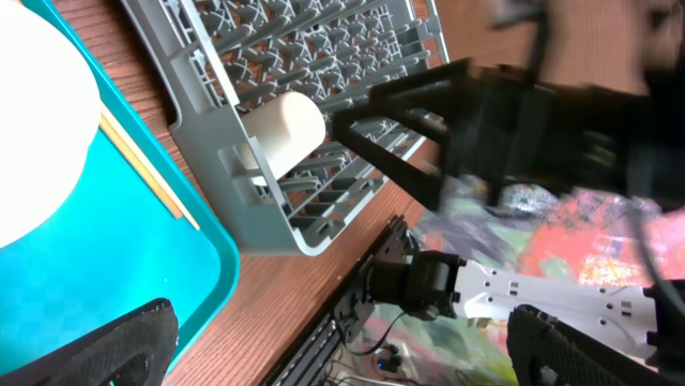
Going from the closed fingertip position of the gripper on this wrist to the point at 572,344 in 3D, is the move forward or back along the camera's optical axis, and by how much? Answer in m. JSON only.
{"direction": "back", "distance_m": 0.025}

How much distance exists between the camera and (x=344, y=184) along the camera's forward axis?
48.5cm

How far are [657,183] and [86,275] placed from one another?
0.395 m

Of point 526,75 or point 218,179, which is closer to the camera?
point 526,75

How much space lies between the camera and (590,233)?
0.872 m

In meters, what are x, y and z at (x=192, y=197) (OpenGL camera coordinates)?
(-0.151, -0.004, -0.346)

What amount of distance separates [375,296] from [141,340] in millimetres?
465

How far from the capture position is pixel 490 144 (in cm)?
18.3

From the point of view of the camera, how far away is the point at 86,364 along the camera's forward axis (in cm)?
6.3

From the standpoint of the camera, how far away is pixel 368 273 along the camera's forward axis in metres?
0.526

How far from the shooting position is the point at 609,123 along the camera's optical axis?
176mm

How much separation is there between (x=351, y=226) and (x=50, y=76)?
1.331ft

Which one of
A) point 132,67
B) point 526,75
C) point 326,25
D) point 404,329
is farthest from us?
point 404,329

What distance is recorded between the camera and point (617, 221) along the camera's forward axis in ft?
2.714

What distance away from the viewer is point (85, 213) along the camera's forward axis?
0.284m

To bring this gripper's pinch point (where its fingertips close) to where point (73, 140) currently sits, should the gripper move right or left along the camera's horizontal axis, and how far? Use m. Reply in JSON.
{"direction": "left", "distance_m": 0.195}

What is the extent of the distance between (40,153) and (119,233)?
8.7cm

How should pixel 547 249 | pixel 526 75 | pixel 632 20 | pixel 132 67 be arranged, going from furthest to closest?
pixel 547 249 → pixel 632 20 → pixel 132 67 → pixel 526 75

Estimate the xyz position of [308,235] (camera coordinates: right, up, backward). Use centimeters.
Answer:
(-3.9, -4.6, -38.9)

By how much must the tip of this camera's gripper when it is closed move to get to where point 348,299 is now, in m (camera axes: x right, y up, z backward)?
(0.007, -0.118, -0.405)

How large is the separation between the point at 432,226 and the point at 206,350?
2.874ft

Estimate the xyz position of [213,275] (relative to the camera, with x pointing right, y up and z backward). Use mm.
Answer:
(-139, -86, -371)

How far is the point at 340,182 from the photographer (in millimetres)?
490

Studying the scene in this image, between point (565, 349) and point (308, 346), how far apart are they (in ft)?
1.391

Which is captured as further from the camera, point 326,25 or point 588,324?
point 326,25

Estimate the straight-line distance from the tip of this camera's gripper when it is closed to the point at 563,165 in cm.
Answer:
15.8

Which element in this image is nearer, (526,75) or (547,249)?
(526,75)
